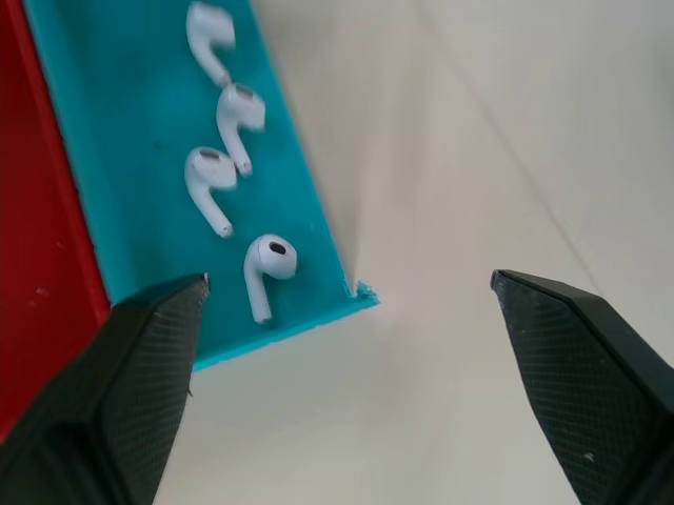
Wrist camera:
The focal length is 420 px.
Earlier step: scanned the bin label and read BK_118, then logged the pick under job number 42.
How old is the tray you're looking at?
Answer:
I can't tell its age from the photo.
Give an estimate of the distance between the surface at (269, 54) and the earbuds at (270, 269). Use millimeters. Digits only.
Answer:
104
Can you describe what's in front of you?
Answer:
Four white earbuds lie in a teal tray next to something red, on a pale surface with two gripper fingers in view.
Check which of the surface at (547, 355) and the surface at (358, 194) is farther from the camera.
Answer:
surface at (358, 194)
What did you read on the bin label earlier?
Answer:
BK_118
distance camera the earbuds at (270, 269)
Use millimeters. Digits only.
Answer:
153
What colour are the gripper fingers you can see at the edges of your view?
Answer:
Black
